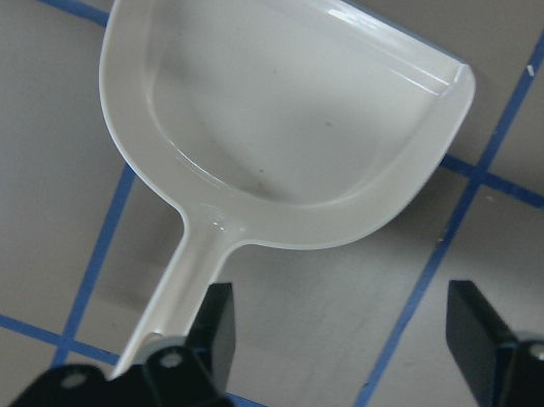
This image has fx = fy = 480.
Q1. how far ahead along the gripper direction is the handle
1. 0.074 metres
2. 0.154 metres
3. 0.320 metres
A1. 2

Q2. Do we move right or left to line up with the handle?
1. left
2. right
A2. 1

